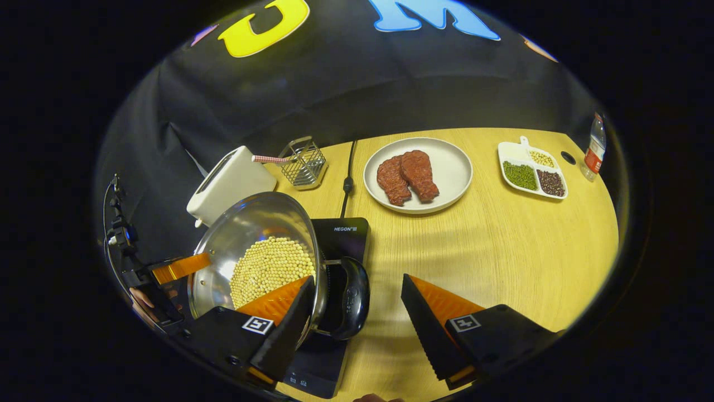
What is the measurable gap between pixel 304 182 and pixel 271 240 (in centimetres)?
19.1

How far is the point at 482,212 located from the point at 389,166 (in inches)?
7.87

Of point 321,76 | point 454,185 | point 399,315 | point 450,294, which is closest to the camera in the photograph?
point 450,294

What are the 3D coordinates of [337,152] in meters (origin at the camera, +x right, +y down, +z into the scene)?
(-0.058, -0.169, 0.484)

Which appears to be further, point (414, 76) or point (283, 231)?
point (414, 76)

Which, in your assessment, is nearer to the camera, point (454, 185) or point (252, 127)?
point (454, 185)

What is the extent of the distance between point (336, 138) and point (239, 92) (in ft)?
1.25

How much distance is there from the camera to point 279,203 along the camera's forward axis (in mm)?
213

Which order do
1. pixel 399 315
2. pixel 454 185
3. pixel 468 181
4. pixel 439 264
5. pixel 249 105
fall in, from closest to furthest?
pixel 399 315 → pixel 439 264 → pixel 468 181 → pixel 454 185 → pixel 249 105

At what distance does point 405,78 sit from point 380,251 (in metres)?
0.44

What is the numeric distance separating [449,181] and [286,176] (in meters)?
0.34

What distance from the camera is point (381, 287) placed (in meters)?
0.22

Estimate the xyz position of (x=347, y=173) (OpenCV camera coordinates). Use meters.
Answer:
(-0.024, -0.084, 0.405)

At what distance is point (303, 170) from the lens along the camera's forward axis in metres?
0.37

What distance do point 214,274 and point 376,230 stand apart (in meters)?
0.29

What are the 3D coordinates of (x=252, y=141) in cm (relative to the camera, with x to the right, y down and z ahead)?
(-38.7, -26.4, 53.3)

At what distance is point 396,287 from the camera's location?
21.6 cm

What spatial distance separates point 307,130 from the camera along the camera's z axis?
1.600 feet

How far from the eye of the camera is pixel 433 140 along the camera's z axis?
0.35 metres

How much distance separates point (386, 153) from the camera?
37.2 centimetres

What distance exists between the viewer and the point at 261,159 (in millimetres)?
321

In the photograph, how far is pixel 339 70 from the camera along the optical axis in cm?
31.7

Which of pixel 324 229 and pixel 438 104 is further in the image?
pixel 438 104
